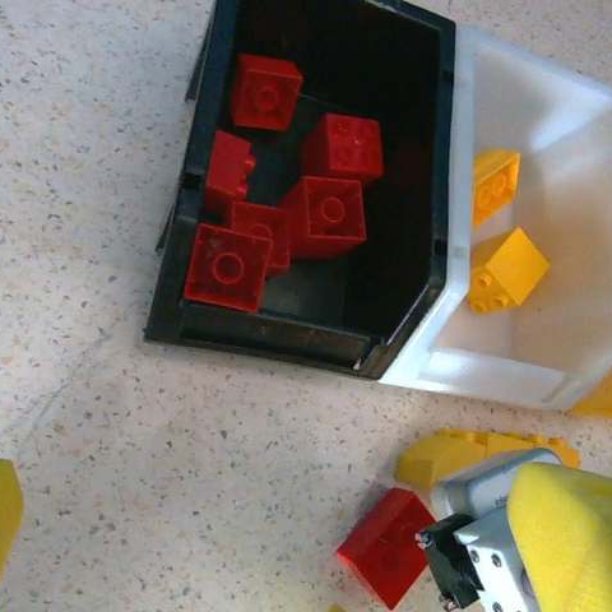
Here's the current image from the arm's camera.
Measure how far the black bin at column 270, row 334 is from the gripper's fingertips. Spell it out.
Fourteen centimetres.
